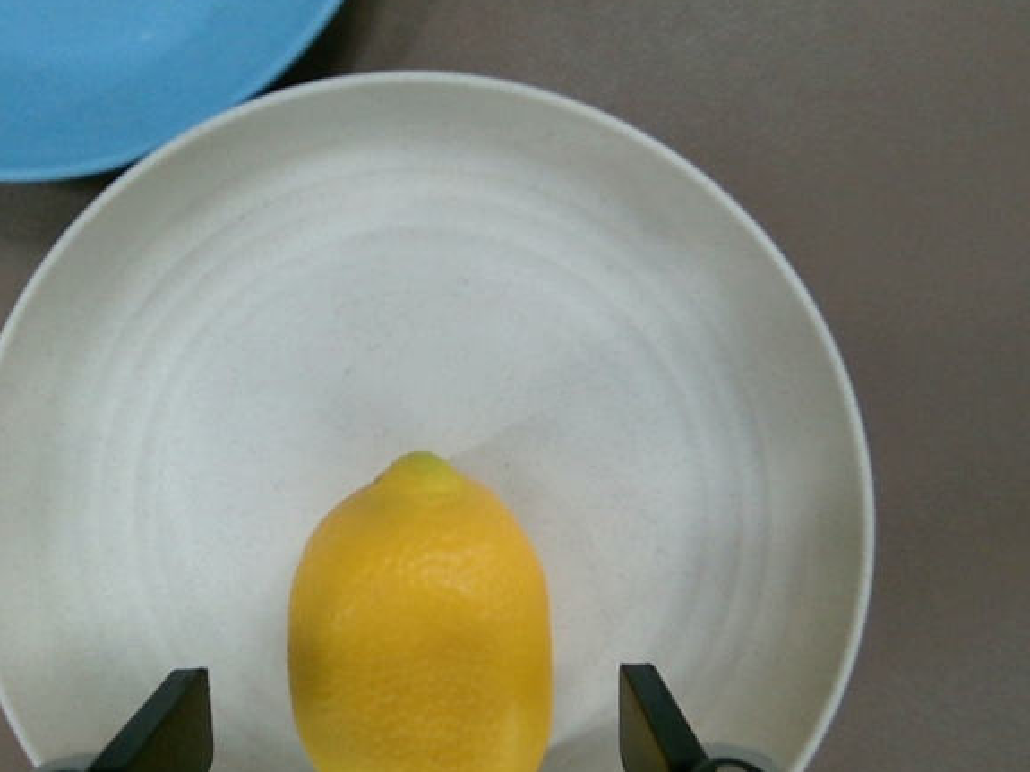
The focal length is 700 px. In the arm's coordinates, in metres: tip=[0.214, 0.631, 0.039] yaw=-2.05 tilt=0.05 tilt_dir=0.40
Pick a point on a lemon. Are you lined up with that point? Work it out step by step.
Lemon: pixel (420, 649)
Going straight down, the gripper lands at: (415, 677)
Error right in the image: about 0.003 m
Error up in the image: about 0.015 m
Image right, in the arm's axes = (cos(yaw), sin(yaw)) = (cos(-2.05), sin(-2.05)) = (-0.461, -0.887)
Image up, in the arm's axes = (-sin(yaw), cos(yaw)) = (0.887, -0.461)
Move = error right * image right + error up * image up = 0.003 * (-0.461, -0.887) + 0.015 * (0.887, -0.461) = (0.012, -0.010) m
Goal = tip + move = (0.214, 0.631) + (0.012, -0.010) = (0.226, 0.621) m
Distance to move = sqrt(0.012^2 + (-0.010)^2) = 0.016 m
Lined up (within 0.02 m)? 0.016 < 0.02, so yes
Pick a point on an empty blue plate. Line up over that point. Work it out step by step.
Empty blue plate: pixel (47, 67)
Going straight down, the gripper lands at: (415, 677)
Error right in the image: about -0.095 m
Error up in the image: about 0.152 m
Image right, in the arm's axes = (cos(yaw), sin(yaw)) = (cos(-2.05), sin(-2.05)) = (-0.461, -0.887)
Image up, in the arm's axes = (-sin(yaw), cos(yaw)) = (0.887, -0.461)
Move = error right * image right + error up * image up = -0.095 * (-0.461, -0.887) + 0.152 * (0.887, -0.461) = (0.179, 0.014) m
Goal = tip + move = (0.214, 0.631) + (0.179, 0.014) = (0.393, 0.645) m
Distance to move = sqrt(0.179^2 + 0.014^2) = 0.180 m
Lined up already (within 0.02 m)? 0.180 >= 0.02, so no
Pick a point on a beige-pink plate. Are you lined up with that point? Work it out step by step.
Beige-pink plate: pixel (636, 332)
Going straight down, the gripper lands at: (415, 677)
Error right in the image: about 0.056 m
Error up in the image: about 0.081 m
Image right, in the arm's axes = (cos(yaw), sin(yaw)) = (cos(-2.05), sin(-2.05)) = (-0.461, -0.887)
Image up, in the arm's axes = (-sin(yaw), cos(yaw)) = (0.887, -0.461)
Move = error right * image right + error up * image up = 0.056 * (-0.461, -0.887) + 0.081 * (0.887, -0.461) = (0.046, -0.087) m
Goal = tip + move = (0.214, 0.631) + (0.046, -0.087) = (0.260, 0.544) m
Distance to move = sqrt(0.046^2 + (-0.087)^2) = 0.098 m
Lined up (within 0.02 m)? 0.098 >= 0.02, so no
